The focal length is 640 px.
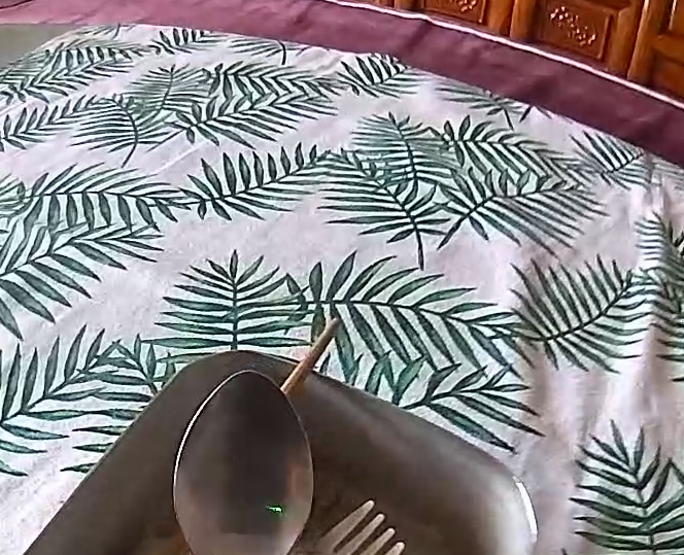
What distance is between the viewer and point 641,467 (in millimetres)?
249

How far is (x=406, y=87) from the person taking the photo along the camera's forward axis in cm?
52.6

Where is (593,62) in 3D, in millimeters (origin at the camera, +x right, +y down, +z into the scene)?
(457, -410, 1046)

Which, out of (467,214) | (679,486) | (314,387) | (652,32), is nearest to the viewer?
(314,387)

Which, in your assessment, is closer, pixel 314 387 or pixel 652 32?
pixel 314 387

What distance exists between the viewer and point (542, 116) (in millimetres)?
515

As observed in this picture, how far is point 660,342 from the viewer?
315 millimetres

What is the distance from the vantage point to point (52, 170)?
401 mm

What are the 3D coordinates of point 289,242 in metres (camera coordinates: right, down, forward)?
(-0.028, -0.019, 0.345)

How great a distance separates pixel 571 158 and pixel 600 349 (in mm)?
210

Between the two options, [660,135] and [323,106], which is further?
[660,135]

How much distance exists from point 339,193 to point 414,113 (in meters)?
0.142

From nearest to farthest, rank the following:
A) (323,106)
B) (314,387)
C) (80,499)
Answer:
(80,499), (314,387), (323,106)

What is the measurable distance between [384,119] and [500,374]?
25.2 centimetres

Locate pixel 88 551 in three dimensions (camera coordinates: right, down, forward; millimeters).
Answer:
(-77, 82, 170)

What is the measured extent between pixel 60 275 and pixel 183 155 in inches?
5.28

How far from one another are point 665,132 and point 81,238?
2.716 ft

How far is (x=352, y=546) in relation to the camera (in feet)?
0.630

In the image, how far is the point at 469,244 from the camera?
0.360 m

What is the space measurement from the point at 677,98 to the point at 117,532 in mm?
1138

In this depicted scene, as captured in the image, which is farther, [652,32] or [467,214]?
[652,32]

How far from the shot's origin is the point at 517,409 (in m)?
0.268

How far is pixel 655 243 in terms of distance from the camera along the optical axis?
1.264 ft
